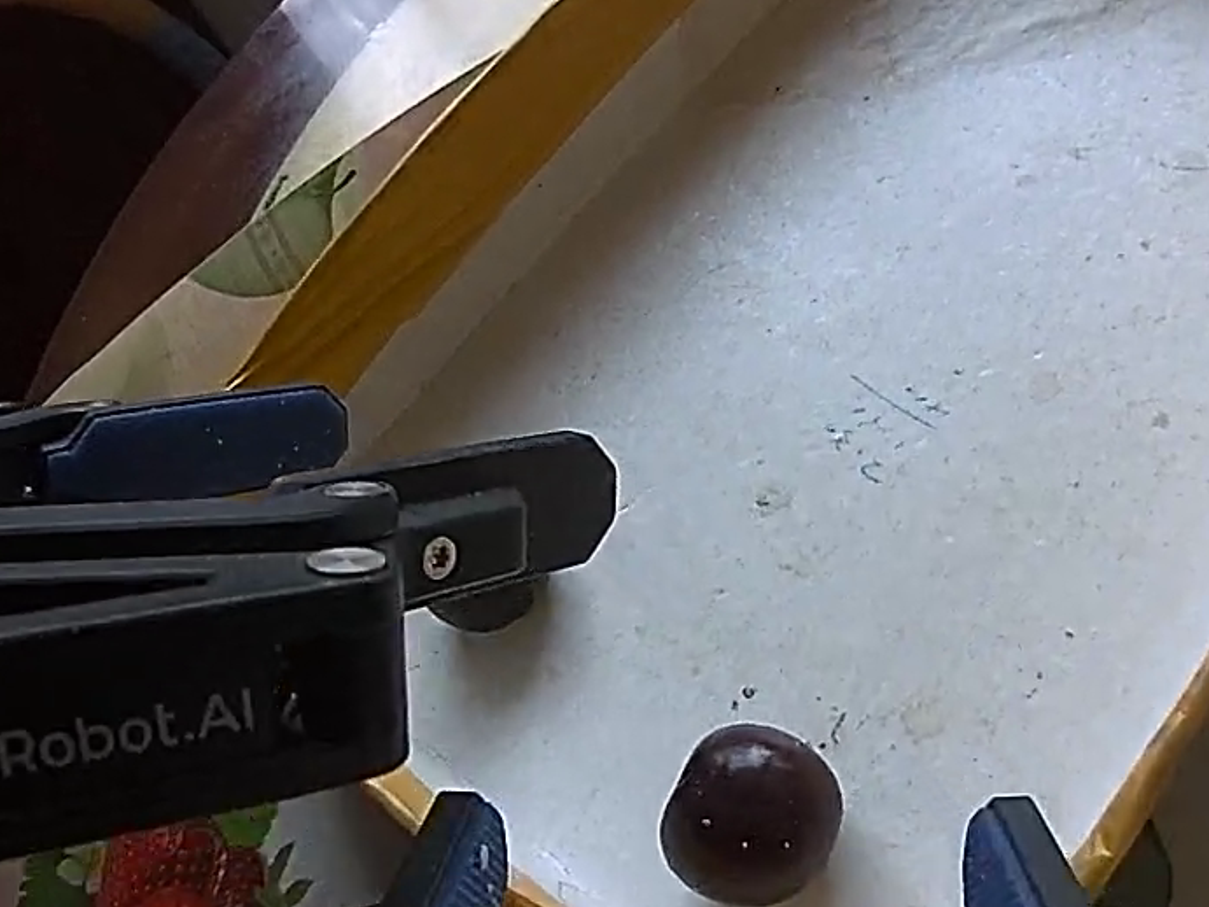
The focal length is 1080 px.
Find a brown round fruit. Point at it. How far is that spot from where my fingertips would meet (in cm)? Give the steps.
Where the fingertips would meet: at (735, 836), depth ≈ 12.9 cm
Brown round fruit: at (751, 823), depth ≈ 15.5 cm
Ahead = object depth - fingertip depth = 15.5 - 12.9 = 2.6 cm
Right of the fingertips ≈ 0.2 cm
Down from the fingertips ≈ 0.5 cm
Distance = √(ahead² + right² + down²) = √(2.6² + 0.2² + 0.5²) = 2.7 cm
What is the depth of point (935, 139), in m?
0.238
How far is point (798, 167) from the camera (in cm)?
24.5
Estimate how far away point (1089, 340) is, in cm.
20.1
